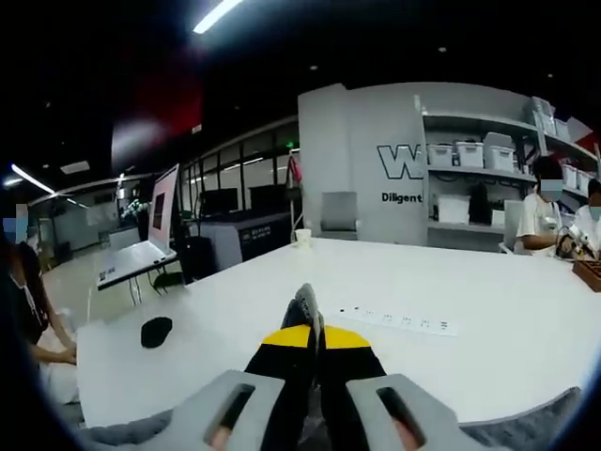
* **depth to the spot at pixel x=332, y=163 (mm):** 2452
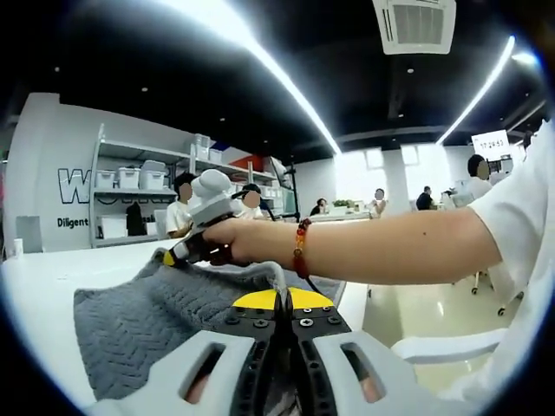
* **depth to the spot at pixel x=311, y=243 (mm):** 198
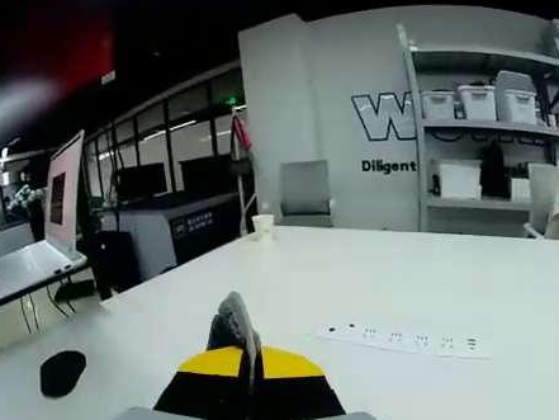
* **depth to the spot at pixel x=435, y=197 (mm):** 1736
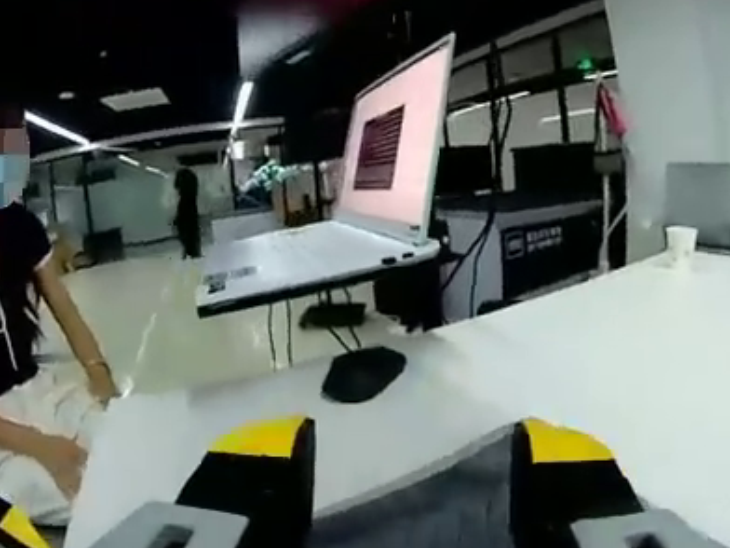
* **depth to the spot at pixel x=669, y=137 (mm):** 1727
